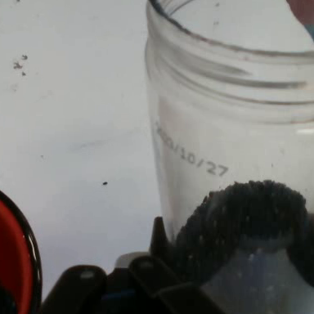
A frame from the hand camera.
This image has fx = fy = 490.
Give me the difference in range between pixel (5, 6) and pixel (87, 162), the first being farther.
Roughly 11.9 cm farther from the camera.
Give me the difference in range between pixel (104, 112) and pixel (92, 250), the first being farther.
Roughly 7.0 cm farther from the camera.
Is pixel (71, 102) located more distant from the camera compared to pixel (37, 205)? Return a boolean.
True
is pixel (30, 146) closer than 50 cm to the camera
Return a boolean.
True
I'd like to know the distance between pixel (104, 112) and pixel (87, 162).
The distance is about 4.7 cm.
